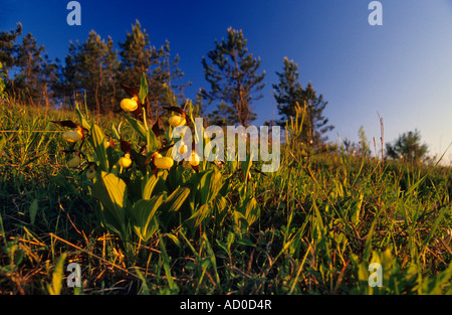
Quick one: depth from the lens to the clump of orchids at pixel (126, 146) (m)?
Looks like 0.522 m.
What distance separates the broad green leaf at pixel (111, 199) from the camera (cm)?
The depth is 51.3 cm.
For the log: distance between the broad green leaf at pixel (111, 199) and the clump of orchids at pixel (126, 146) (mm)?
Somewhere around 102 mm.
